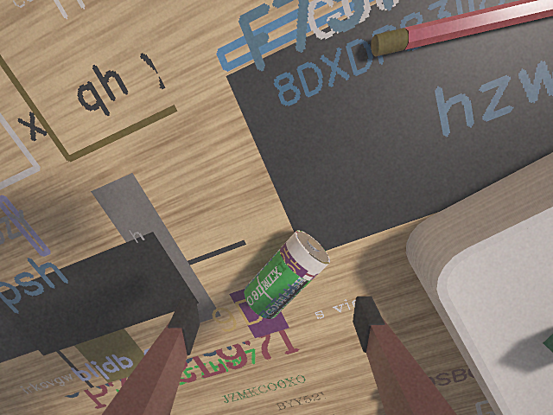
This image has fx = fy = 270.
| depth reading for the battery at (286, 275) | 5.7 inches |
| the pencil at (460, 25) camera distance | 4.6 inches |
| viewer distance to the surface at (443, 298) | 5.3 inches |
| range to the surface at (5, 148) | 5.8 inches |
